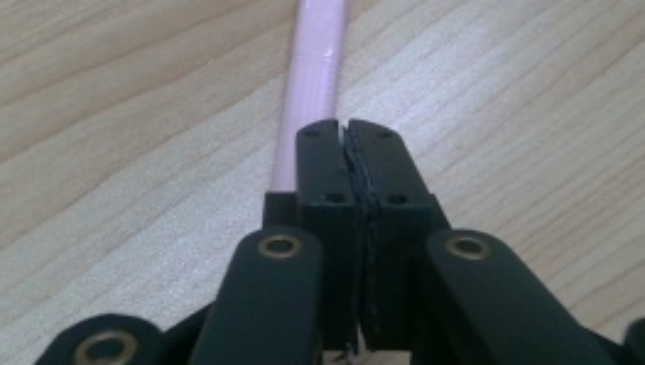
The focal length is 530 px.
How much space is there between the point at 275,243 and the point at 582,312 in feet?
0.27

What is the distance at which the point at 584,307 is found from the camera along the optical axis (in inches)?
4.81

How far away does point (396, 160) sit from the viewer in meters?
0.09

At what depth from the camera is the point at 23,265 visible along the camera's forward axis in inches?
4.49

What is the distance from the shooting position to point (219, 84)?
134 millimetres

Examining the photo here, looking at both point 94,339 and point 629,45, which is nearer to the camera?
point 94,339

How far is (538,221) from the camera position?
12.9cm

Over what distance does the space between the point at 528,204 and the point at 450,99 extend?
33mm

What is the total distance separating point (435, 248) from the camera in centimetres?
7.6

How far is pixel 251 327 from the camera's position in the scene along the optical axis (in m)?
0.06

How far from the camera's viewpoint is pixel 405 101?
0.14 m

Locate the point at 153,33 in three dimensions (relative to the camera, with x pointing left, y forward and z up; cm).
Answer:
(4.4, 13.7, 3.9)

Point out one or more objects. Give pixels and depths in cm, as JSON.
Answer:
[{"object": "pink toothbrush", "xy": [317, 37], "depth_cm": 13.9}]

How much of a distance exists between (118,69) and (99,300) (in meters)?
0.06

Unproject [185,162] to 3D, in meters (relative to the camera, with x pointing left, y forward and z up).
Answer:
(0.033, 0.126, 0.005)

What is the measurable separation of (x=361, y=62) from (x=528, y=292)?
0.287ft

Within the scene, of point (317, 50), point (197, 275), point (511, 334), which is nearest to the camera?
point (511, 334)

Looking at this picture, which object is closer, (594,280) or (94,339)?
(94,339)
